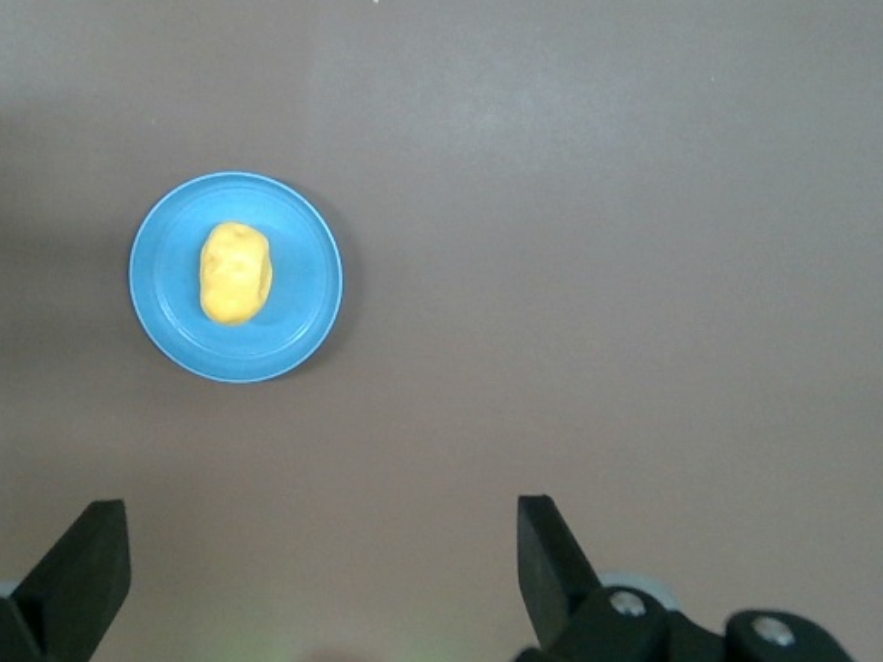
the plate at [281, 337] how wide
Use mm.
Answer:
198 millimetres.
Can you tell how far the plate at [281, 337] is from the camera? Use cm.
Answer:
64.1 centimetres.
